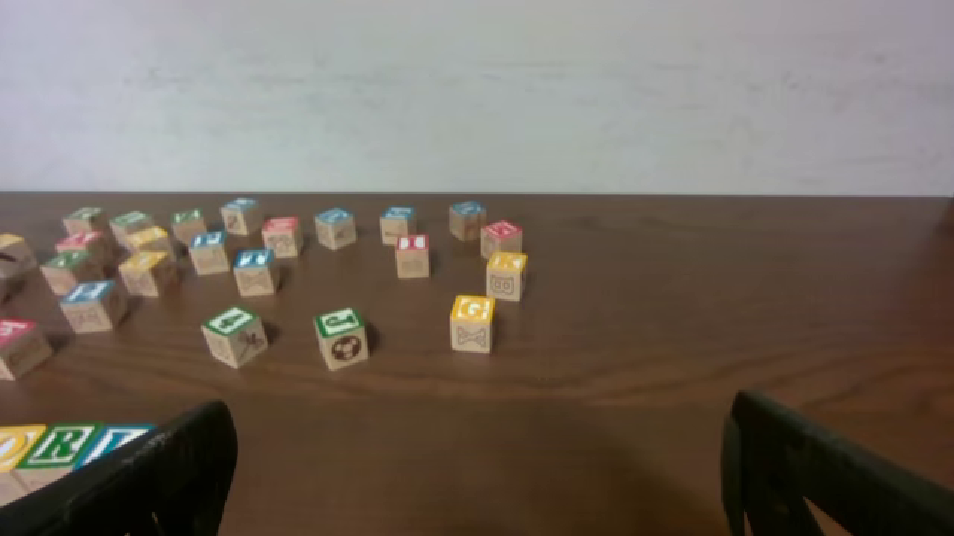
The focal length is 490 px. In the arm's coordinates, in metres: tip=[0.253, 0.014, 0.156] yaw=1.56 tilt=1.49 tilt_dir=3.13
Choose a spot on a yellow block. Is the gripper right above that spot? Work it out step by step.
Yellow block: pixel (471, 310)
Spot straight below the gripper: below the image
Error right in the image ≈ -0.005 m
Error up in the image ≈ 0.228 m
Image right, in the arm's axes = (cos(yaw), sin(yaw)) = (cos(1.56), sin(1.56)) = (0.011, 1.000)
Image up, in the arm's axes = (-sin(yaw), cos(yaw)) = (-1.000, 0.011)
Move = error right * image right + error up * image up = -0.005 * (0.011, 1.000) + 0.228 * (-1.000, 0.011) = (-0.228, -0.002) m
New position = tip + move = (0.253, 0.014) + (-0.228, -0.002) = (0.025, 0.012) m
Distance to move = sqrt((-0.228)^2 + (-0.002)^2) = 0.228 m
Lined up (within 0.02 m)? 0.228 >= 0.02, so no
